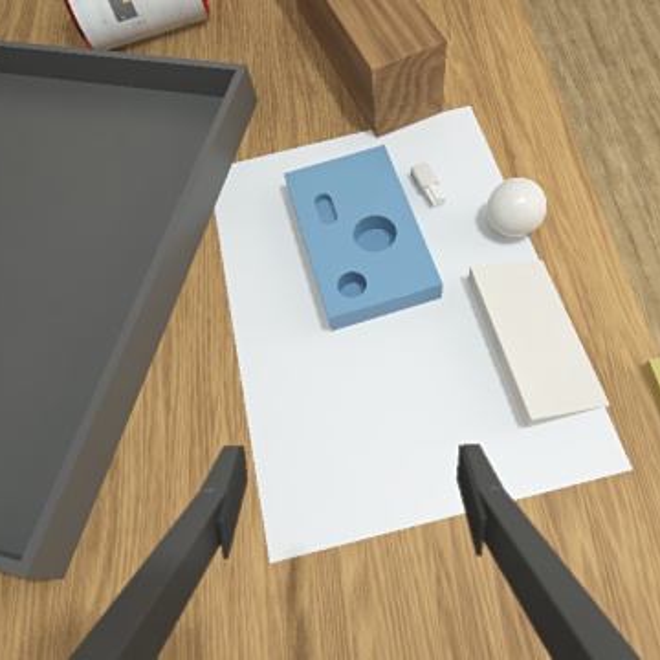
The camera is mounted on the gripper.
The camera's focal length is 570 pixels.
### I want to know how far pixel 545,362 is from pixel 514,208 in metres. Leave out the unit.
0.11

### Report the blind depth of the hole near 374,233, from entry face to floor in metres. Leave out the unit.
0.02

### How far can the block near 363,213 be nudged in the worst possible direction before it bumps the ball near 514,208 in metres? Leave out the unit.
0.05

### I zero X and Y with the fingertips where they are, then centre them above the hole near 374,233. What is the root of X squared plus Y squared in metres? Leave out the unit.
0.21

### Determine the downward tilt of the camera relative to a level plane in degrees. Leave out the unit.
64

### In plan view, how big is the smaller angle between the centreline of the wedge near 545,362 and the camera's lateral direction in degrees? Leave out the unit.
77

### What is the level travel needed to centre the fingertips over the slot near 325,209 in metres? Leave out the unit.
0.24

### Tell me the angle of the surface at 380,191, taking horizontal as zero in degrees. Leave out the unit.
0

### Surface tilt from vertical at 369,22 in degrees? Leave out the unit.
90

